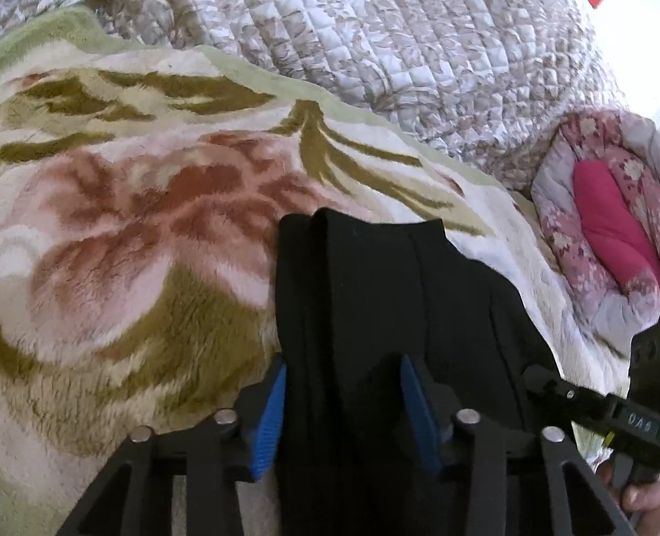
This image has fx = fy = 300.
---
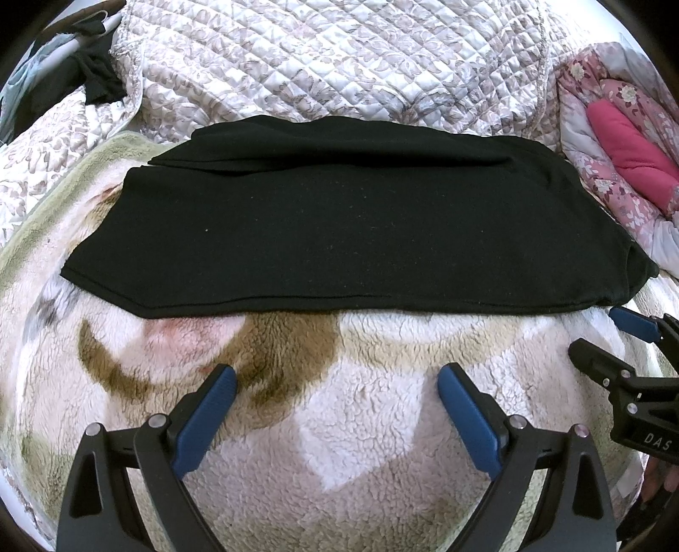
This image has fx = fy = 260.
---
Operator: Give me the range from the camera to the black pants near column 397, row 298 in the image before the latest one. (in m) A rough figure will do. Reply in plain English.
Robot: That's 0.15 metres.
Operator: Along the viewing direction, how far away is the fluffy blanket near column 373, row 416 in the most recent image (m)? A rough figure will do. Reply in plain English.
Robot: Around 0.10 metres.
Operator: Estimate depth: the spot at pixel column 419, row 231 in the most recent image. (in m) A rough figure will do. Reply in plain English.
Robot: Depth: 0.16 metres.
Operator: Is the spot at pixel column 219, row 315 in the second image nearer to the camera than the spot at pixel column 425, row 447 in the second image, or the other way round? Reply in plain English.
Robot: That's the spot at pixel column 425, row 447 in the second image.
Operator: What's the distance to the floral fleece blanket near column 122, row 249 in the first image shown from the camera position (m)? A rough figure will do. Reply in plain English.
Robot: Its depth is about 0.12 metres.
